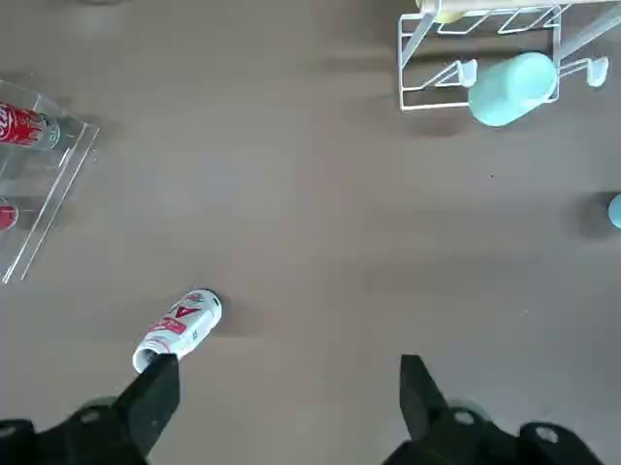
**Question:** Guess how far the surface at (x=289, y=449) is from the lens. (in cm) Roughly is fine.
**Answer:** about 64 cm

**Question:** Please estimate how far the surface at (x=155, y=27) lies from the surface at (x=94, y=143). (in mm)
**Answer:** about 201 mm

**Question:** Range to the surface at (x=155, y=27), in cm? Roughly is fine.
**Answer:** about 56 cm

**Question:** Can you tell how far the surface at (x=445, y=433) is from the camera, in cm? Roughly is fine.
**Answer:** about 9 cm

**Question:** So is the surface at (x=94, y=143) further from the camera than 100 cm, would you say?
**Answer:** no

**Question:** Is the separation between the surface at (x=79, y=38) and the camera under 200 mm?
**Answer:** no

